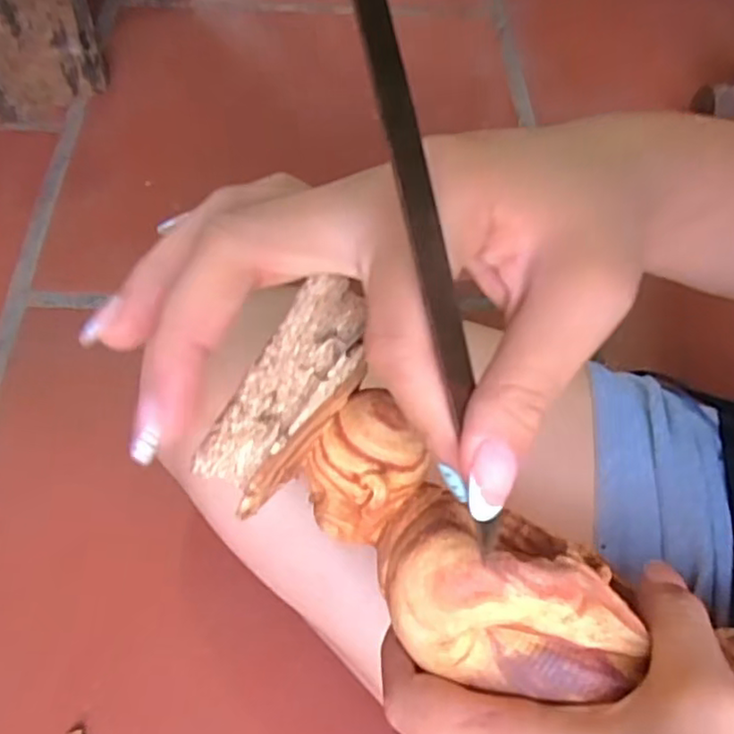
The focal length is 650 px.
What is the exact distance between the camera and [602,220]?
0.543 feet

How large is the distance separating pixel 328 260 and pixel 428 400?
43 millimetres

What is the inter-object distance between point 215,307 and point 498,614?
12.1cm

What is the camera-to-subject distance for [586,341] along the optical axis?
0.160 meters

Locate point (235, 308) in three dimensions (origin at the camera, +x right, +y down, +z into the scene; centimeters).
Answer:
(-3.2, -1.4, 15.6)

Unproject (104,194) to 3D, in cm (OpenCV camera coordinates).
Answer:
(-27.3, -17.8, 68.1)

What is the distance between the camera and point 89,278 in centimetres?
61.3

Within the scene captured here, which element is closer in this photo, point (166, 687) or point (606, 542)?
point (606, 542)

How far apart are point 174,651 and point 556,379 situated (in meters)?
0.365

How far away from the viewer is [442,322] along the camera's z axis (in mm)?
155

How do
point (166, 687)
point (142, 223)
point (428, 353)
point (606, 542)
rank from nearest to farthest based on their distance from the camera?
point (428, 353)
point (606, 542)
point (166, 687)
point (142, 223)

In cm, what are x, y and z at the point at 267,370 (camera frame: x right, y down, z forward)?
(-2.8, 0.1, 18.6)

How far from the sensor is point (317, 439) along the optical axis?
0.212 meters

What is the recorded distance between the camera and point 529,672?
19.1cm

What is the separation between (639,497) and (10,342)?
51.6 cm

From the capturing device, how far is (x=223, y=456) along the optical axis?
0.625 ft

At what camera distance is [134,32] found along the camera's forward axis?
0.850m

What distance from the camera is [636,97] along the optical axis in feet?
3.277

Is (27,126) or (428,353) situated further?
(27,126)

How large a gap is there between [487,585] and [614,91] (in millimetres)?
984

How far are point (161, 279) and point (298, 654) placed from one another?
0.328m

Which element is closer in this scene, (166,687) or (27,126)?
(166,687)

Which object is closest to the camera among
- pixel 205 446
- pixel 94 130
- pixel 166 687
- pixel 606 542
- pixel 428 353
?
pixel 428 353
